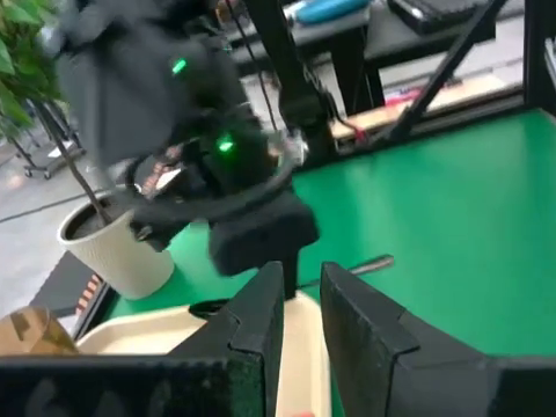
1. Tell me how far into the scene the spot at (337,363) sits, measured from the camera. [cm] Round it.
9 centimetres.
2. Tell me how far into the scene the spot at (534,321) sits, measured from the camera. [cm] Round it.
39 centimetres.
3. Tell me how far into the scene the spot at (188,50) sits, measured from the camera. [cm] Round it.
20 centimetres.
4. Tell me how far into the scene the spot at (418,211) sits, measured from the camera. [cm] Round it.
59 centimetres.
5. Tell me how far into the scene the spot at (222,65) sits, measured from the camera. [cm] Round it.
22 centimetres.
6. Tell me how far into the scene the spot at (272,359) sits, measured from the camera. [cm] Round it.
7 centimetres.
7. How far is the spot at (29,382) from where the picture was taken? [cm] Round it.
Approximately 3 centimetres.
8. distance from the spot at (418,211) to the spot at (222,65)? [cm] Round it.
~46 centimetres
